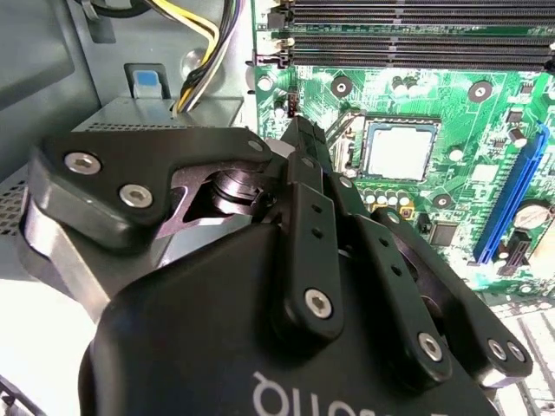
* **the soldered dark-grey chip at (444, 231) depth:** 10 inches
